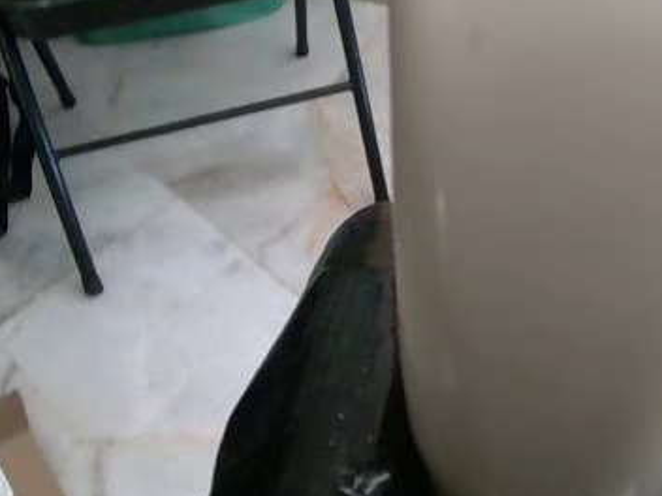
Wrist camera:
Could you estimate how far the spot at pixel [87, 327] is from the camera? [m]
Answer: Around 1.010 m.
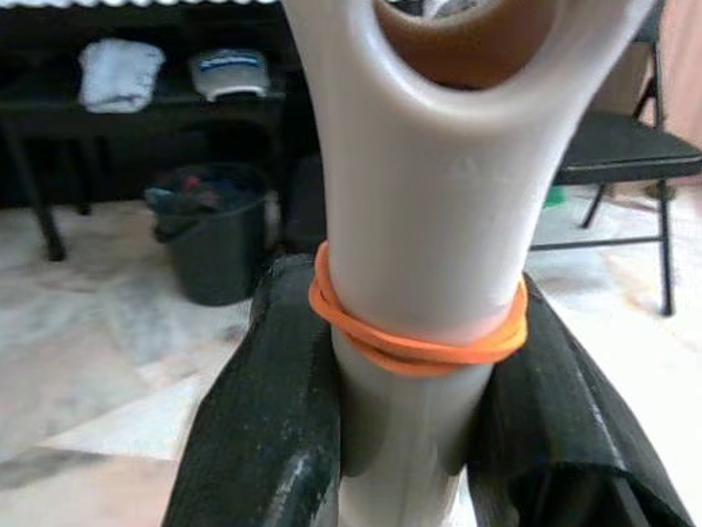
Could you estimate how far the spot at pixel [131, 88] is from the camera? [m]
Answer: Around 1.250 m.
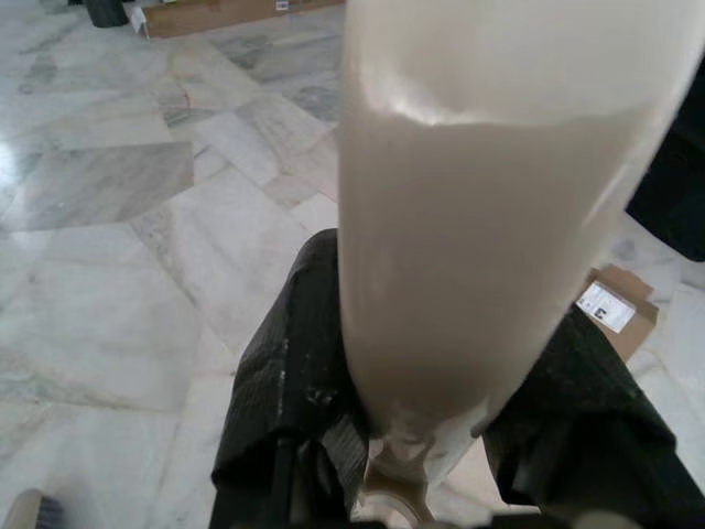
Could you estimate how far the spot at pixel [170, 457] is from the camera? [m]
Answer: Around 0.747 m.
